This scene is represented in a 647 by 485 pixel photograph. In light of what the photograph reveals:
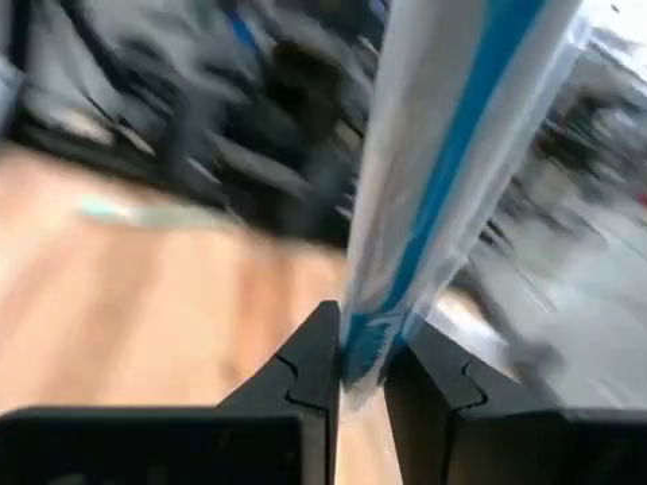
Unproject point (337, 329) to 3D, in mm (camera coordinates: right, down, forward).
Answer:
(3, 17, 87)

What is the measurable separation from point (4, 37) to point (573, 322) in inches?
142.46

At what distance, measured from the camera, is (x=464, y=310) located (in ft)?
2.27

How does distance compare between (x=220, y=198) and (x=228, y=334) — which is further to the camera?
(x=220, y=198)

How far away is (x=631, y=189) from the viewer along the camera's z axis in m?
4.38

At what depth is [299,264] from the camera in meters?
0.62

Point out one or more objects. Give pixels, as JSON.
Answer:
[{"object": "blue-striped toothbrush", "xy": [448, 175]}]

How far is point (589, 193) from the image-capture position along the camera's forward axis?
459.1cm

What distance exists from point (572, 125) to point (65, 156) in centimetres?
496.2

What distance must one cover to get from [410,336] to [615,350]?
376.6 centimetres

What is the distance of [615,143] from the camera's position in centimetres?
432.1

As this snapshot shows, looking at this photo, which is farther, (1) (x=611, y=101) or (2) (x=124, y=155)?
(1) (x=611, y=101)

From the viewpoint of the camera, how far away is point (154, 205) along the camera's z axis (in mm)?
597

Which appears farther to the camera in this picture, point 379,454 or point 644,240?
point 644,240

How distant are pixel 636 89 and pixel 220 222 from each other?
484.4cm

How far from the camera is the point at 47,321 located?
1.232ft

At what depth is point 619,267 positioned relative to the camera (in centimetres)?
472.2

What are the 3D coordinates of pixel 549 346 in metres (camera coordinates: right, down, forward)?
(0.290, 0.134, 0.561)
